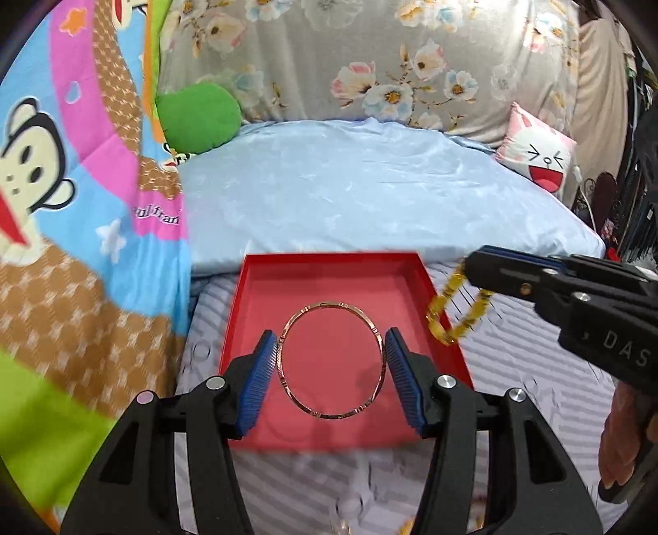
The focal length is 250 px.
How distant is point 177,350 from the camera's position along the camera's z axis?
0.921 feet

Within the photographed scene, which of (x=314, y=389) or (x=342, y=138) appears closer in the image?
(x=314, y=389)

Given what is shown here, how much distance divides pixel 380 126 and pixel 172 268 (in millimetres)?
930

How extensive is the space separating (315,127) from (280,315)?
79.4 cm

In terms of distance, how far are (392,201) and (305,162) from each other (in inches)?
10.25

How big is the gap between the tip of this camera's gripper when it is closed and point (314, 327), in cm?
17.8

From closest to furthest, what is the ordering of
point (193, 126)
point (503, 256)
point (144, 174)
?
point (503, 256) → point (144, 174) → point (193, 126)

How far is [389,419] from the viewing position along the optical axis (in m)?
0.220

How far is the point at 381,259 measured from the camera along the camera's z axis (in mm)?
353

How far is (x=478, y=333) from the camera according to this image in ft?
0.968

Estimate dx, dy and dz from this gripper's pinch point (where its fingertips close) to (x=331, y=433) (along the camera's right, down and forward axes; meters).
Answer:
(0.003, 0.126, 0.079)

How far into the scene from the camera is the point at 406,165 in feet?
2.109

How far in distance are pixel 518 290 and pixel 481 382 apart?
0.731 ft

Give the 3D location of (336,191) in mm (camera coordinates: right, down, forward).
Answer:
(15, -152, 490)

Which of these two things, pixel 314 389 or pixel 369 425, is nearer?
pixel 369 425

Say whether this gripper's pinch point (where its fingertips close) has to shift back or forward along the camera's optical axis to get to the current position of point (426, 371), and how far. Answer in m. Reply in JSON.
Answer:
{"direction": "back", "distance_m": 0.049}

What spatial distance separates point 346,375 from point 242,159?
0.610 m

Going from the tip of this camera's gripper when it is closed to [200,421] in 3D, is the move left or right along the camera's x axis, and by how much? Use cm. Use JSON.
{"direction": "left", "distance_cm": 3.5}

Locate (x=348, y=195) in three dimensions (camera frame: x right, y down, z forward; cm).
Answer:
(3.8, -14.2, 48.0)

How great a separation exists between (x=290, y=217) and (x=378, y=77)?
31.80 inches

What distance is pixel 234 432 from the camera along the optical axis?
6.0 cm

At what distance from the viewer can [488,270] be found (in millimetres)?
106

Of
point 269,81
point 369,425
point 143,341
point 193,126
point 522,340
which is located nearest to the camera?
point 369,425

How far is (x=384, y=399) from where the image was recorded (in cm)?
23.6

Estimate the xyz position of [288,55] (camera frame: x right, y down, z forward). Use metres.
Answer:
(-0.148, -0.773, 0.675)

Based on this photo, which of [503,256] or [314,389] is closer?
[503,256]

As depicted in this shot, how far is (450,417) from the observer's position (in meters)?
0.056
